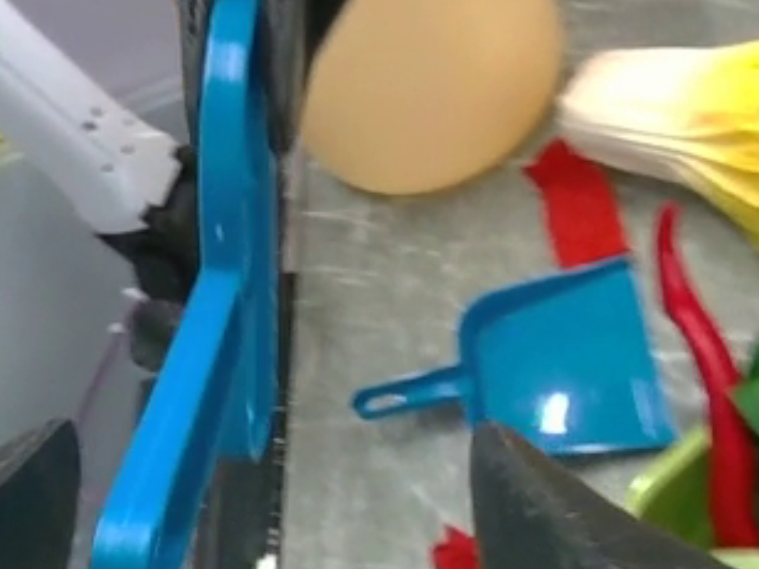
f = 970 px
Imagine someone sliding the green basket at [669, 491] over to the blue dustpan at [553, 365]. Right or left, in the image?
left
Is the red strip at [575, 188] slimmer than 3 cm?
Nope
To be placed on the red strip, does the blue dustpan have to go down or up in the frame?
up
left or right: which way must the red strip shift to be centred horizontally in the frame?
left
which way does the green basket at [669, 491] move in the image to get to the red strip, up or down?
up
